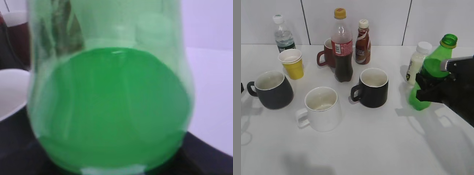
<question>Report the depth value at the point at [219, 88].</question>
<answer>approximately 0.258 m</answer>
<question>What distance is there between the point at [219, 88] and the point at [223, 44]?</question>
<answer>approximately 0.114 m</answer>
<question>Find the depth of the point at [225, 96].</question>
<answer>approximately 0.247 m</answer>
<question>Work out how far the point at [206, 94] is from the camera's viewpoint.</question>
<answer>approximately 0.252 m</answer>
